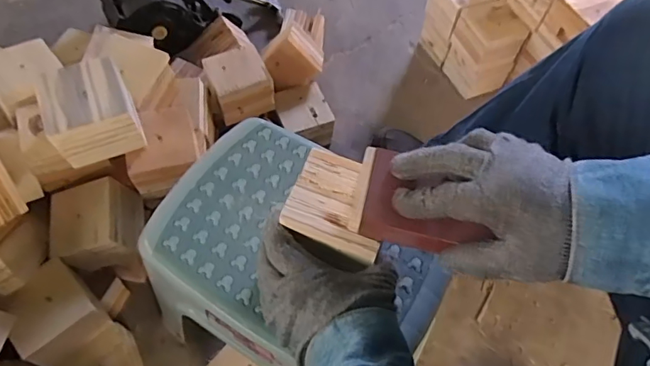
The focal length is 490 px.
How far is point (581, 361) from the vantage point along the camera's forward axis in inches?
30.51

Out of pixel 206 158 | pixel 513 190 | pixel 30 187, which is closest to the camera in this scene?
pixel 513 190

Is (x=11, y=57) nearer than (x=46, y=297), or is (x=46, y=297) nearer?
(x=46, y=297)

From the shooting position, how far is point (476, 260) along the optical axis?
1.237 feet

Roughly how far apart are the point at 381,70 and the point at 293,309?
0.745 m

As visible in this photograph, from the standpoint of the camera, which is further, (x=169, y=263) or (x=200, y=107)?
(x=200, y=107)

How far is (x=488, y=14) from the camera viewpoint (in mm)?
942

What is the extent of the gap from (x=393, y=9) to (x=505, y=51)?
33.0 cm

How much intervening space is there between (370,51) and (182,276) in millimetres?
740

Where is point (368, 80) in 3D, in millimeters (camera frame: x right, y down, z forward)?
(89, -212, 1023)

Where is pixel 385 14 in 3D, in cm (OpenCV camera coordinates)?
(14.0, -39.2, 114.8)

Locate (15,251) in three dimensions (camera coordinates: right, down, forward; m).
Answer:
(-0.384, 0.085, 0.613)

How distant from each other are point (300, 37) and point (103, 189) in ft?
1.454

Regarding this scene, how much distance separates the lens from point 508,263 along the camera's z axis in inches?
14.36

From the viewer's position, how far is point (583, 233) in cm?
33.2

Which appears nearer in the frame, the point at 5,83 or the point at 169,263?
the point at 169,263

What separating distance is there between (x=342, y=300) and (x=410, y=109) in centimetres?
62.9

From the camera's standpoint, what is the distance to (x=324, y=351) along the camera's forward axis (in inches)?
15.41

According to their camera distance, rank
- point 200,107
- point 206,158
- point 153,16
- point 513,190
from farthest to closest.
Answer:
point 153,16
point 200,107
point 206,158
point 513,190

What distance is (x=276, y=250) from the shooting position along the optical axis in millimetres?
430

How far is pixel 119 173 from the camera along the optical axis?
69.4 cm

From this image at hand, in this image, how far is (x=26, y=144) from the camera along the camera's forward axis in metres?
0.642

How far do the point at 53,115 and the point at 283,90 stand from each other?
0.431 m
